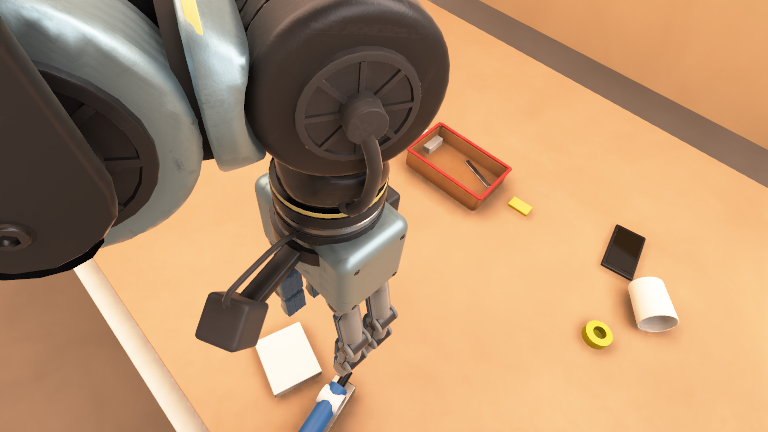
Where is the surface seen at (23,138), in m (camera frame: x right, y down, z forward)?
(-0.074, -0.016, 0.088)

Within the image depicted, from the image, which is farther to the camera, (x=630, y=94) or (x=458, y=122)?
(x=630, y=94)

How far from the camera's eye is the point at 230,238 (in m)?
0.835

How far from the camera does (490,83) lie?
123.4cm

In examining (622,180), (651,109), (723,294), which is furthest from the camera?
(651,109)

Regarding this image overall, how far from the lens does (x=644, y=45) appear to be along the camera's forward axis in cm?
122.1

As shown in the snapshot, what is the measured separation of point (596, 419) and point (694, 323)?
0.305 m

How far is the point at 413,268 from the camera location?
0.830 m

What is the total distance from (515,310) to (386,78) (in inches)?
28.81

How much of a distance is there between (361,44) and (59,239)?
3.93 inches

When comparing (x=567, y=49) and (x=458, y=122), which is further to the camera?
(x=567, y=49)

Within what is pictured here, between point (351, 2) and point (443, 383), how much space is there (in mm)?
680

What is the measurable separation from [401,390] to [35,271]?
2.101 ft

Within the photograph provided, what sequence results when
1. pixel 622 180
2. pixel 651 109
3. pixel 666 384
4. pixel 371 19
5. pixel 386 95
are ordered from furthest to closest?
1. pixel 651 109
2. pixel 622 180
3. pixel 666 384
4. pixel 386 95
5. pixel 371 19

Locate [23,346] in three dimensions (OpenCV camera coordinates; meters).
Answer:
(-1.265, 0.458, 1.487)

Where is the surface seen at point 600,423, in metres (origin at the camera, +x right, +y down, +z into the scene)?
(0.349, 0.335, 0.684)

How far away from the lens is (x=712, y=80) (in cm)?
114.8

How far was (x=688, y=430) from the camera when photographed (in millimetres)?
689

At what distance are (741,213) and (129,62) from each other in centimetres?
127.5

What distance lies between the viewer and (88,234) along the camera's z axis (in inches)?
4.47

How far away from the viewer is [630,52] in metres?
1.257

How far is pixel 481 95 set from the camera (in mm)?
1195
